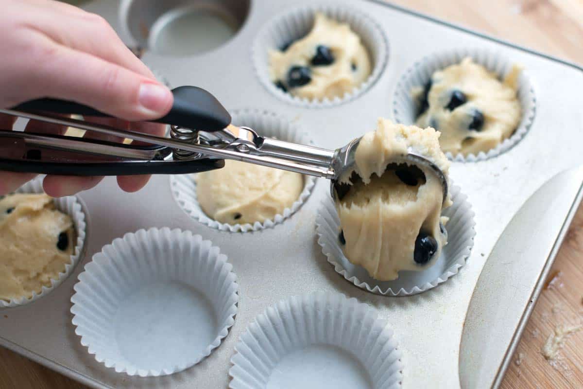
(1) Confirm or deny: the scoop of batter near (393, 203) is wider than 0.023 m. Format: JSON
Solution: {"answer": true}
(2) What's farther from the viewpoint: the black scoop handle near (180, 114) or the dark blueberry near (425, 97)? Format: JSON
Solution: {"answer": "dark blueberry"}
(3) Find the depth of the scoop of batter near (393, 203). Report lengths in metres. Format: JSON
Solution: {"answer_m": 0.299}
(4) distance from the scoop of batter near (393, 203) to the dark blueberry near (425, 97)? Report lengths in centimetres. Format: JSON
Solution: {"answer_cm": 10.0}
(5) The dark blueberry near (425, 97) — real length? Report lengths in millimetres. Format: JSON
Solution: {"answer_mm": 17}
